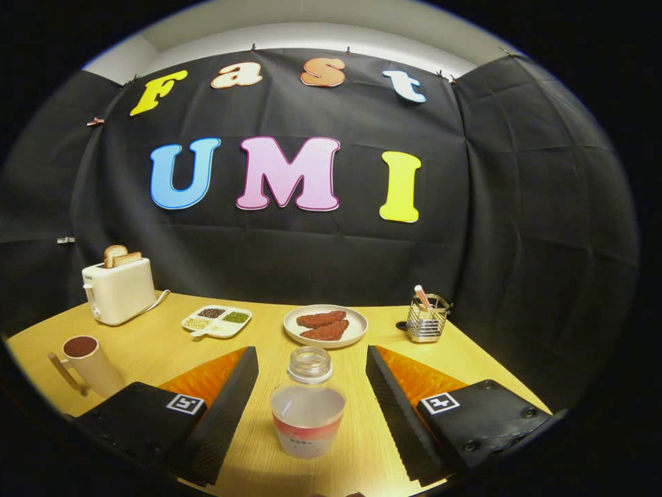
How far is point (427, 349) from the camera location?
403 millimetres

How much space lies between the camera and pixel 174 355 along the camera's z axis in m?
0.301

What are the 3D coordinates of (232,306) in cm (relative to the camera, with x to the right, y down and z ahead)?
(-28.7, 19.2, 59.4)

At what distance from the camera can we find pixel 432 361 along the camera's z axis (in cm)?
35.8

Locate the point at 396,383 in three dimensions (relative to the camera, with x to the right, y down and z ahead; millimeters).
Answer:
(33, 75, 89)

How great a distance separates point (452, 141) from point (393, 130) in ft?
0.936

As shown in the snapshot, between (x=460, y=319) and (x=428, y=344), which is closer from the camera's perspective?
(x=428, y=344)

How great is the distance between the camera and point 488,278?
0.705 m

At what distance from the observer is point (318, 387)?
0.408ft

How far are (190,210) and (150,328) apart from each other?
1.581ft

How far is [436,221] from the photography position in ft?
2.560

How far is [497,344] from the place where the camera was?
0.594 metres

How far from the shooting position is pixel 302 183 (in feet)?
2.345

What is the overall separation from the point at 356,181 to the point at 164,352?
76.7cm

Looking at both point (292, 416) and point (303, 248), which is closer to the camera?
point (292, 416)

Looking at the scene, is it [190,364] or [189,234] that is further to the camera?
[189,234]

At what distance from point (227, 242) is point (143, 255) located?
39.9cm

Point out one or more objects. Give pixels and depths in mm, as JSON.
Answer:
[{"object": "lit wooden table", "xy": [158, 345], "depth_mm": 323}]
